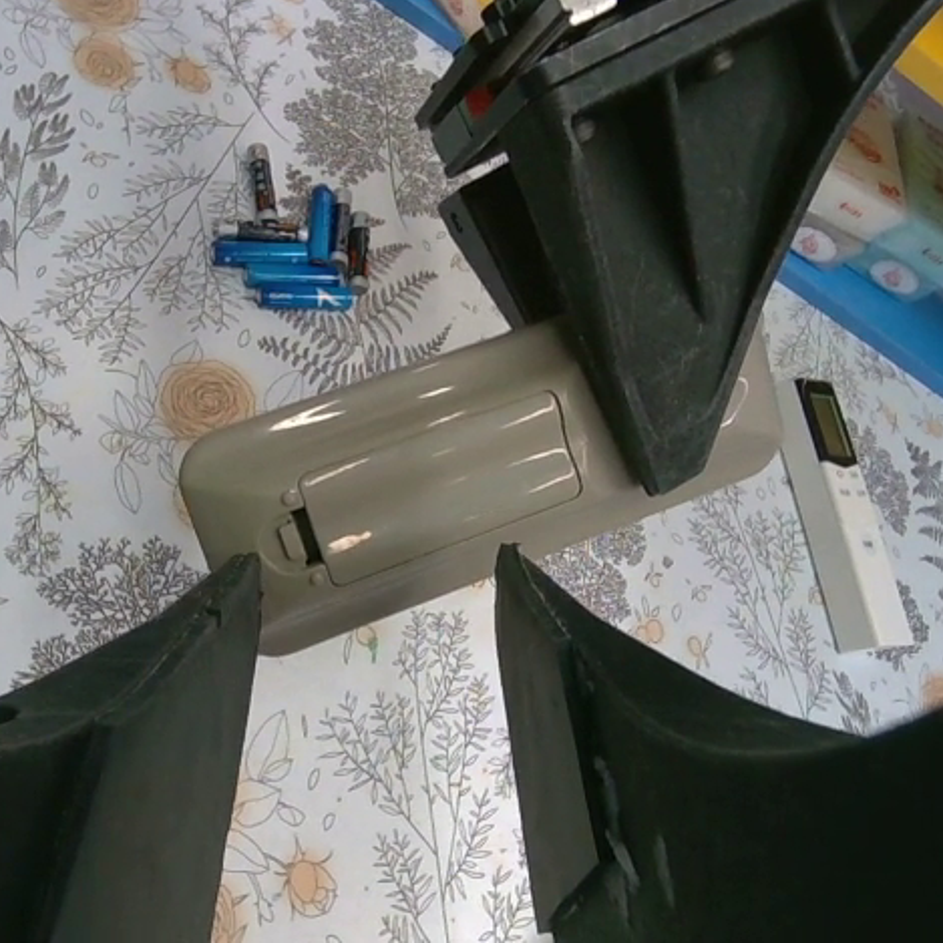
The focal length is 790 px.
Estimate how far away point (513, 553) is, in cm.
14.2
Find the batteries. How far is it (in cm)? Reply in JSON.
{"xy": [288, 250], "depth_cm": 35.3}
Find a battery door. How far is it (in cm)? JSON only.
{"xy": [435, 481], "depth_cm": 15.8}
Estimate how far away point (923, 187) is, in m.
0.49
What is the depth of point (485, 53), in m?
0.14
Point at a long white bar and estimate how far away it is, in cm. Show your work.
Location: (847, 505)
Edge pixels: (799, 378), (876, 649)
Span in the image = √((876 - 799)² + (649 - 378)²) = 282 px
Actual span ≈ 15.0 cm
Distance from the camera = focal length × actual span / span in the image = 790 × 15.0 / 282 = 42.0 cm
